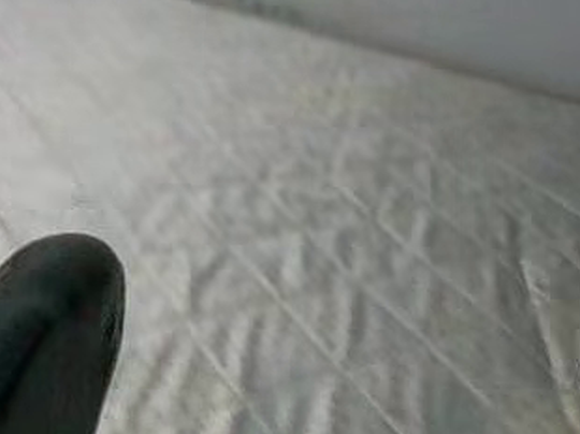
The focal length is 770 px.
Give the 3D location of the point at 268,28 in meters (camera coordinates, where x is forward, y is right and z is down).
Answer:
(1.286, -0.035, -0.314)

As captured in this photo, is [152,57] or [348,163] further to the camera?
[152,57]

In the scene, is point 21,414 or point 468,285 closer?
point 21,414

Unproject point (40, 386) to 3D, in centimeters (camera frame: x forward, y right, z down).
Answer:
(7.4, -2.4, 1.7)

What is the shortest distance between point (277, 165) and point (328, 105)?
20.9 centimetres

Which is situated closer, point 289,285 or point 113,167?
point 289,285

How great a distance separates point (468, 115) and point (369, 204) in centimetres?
35.8

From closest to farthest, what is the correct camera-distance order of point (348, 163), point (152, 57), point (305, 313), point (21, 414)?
1. point (21, 414)
2. point (305, 313)
3. point (348, 163)
4. point (152, 57)

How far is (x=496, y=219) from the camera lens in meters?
0.90

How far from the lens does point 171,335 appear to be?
2.068ft

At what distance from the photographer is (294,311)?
687mm

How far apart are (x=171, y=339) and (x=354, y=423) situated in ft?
0.54

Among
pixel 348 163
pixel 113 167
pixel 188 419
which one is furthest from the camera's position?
pixel 348 163

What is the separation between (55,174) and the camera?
0.80 m

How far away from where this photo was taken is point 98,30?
1.14 metres

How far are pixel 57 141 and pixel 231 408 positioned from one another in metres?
0.42

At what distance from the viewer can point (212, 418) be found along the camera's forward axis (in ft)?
1.86

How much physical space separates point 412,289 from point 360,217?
12.2 centimetres

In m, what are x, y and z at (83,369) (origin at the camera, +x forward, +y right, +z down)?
(0.089, -0.024, 0.018)

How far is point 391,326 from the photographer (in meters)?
0.70

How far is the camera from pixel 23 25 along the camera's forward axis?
1.10 m

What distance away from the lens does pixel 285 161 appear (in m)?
0.92

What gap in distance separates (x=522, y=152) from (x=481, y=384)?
0.51m
